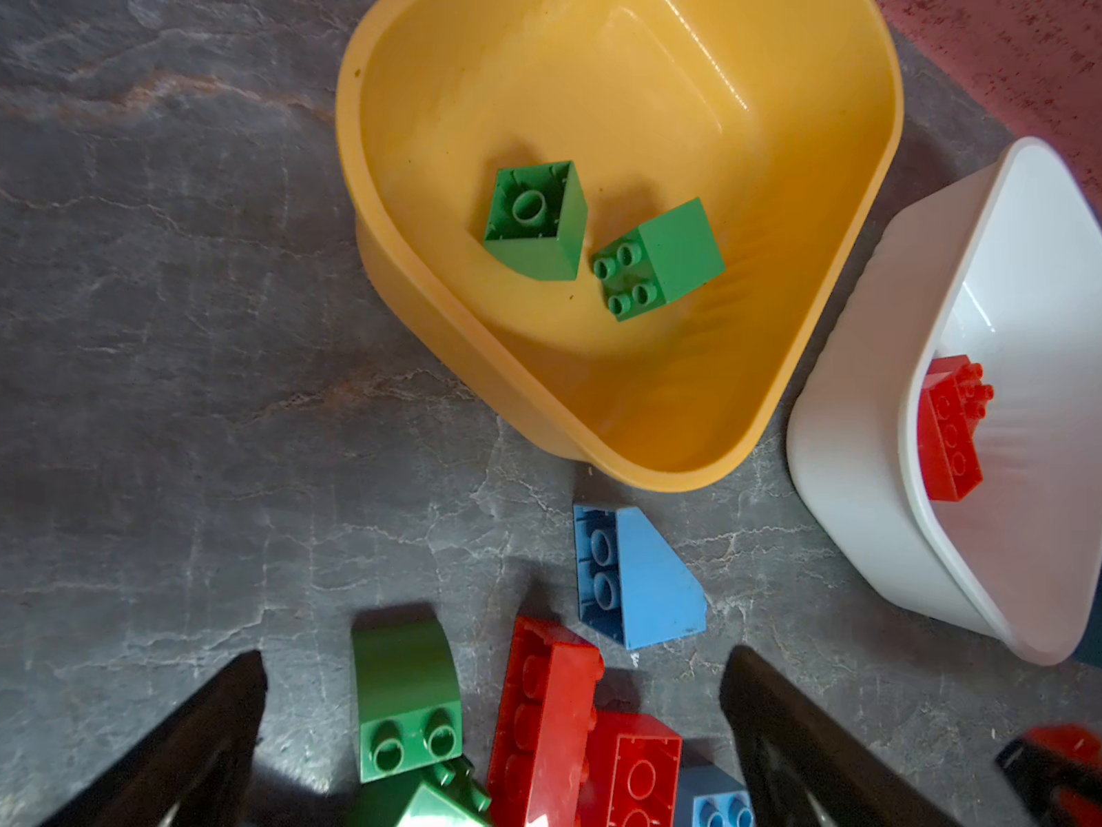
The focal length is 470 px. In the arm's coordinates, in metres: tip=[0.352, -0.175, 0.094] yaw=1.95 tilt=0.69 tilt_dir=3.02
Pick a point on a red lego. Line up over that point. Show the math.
Red lego: pixel (556, 664)
Spot straight below the gripper: (403, 587)
Offset right in the picture ~ 0.046 m
Offset up in the picture ~ -0.022 m
Picture right, in the arm's axes = (cos(yaw), sin(yaw)) = (cos(1.95), sin(1.95)) = (-0.370, 0.929)
Picture up, in the arm's axes = (-sin(yaw), cos(yaw)) = (-0.929, -0.370)
Move = offset right * picture right + offset up * picture up = 0.046 * (-0.370, 0.929) + (-0.022) * (-0.929, -0.370) = (0.003, 0.051) m
New position = tip + move = (0.352, -0.175) + (0.003, 0.051) = (0.355, -0.124) m
Length of the move = sqrt(0.003**2 + 0.051**2) = 0.051 m
Already lined up (within 0.02 m)? 0.051 >= 0.02, so no
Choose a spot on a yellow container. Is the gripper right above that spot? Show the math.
Yellow container: pixel (740, 105)
Spot straight below the gripper: (403, 587)
Offset right in the picture ~ 0.177 m
Offset up in the picture ~ 0.225 m
Picture right, in the arm's axes = (cos(yaw), sin(yaw)) = (cos(1.95), sin(1.95)) = (-0.370, 0.929)
Picture up, in the arm's axes = (-sin(yaw), cos(yaw)) = (-0.929, -0.370)
Move = offset right * picture right + offset up * picture up = 0.177 * (-0.370, 0.929) + 0.225 * (-0.929, -0.370) = (-0.275, 0.081) m
New position = tip + move = (0.352, -0.175) + (-0.275, 0.081) = (0.077, -0.094) m
Length of the move = sqrt((-0.275)**2 + 0.081**2) = 0.287 m
Lined up (within 0.02 m)? 0.287 >= 0.02, so no
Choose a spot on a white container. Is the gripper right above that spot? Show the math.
White container: pixel (992, 277)
Spot straight below the gripper: (403, 587)
Offset right in the picture ~ 0.388 m
Offset up in the picture ~ 0.160 m
Picture right, in the arm's axes = (cos(yaw), sin(yaw)) = (cos(1.95), sin(1.95)) = (-0.370, 0.929)
Picture up, in the arm's axes = (-sin(yaw), cos(yaw)) = (-0.929, -0.370)
Move = offset right * picture right + offset up * picture up = 0.388 * (-0.370, 0.929) + 0.160 * (-0.929, -0.370) = (-0.292, 0.301) m
New position = tip + move = (0.352, -0.175) + (-0.292, 0.301) = (0.060, 0.126) m
Length of the move = sqrt((-0.292)**2 + 0.301**2) = 0.419 m
Lined up (within 0.02 m)? 0.419 >= 0.02, so no
